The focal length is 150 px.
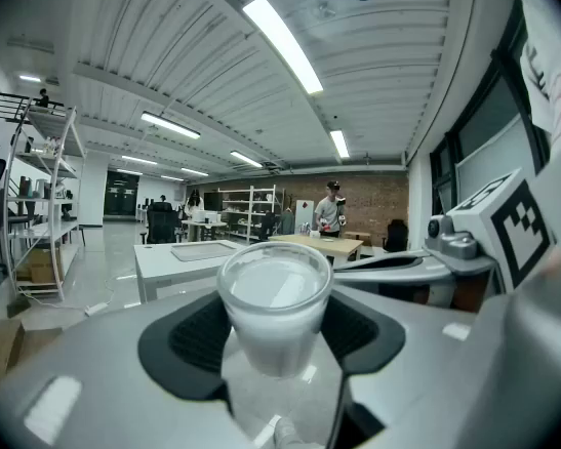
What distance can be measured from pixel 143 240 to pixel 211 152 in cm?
345.4

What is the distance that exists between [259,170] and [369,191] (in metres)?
3.576

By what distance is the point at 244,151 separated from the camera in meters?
3.892

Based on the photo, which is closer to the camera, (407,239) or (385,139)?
(385,139)

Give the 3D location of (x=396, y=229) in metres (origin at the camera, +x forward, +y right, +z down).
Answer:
(3.319, 2.848, 0.151)

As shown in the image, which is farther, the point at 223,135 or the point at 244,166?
the point at 244,166

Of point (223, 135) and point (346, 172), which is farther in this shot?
point (346, 172)

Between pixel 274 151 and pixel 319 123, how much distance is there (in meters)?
1.977

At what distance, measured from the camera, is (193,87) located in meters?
1.559

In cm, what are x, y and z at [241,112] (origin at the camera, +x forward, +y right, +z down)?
(225.8, -67.7, -195.3)

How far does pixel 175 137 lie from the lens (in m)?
3.122

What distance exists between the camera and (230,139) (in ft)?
9.846

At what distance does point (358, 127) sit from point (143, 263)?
3433 millimetres

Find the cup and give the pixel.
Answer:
(274,304)

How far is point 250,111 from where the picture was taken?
223.1 cm

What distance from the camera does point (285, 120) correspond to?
8.119 feet

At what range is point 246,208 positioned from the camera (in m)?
5.379

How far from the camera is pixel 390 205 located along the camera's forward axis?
3574 millimetres
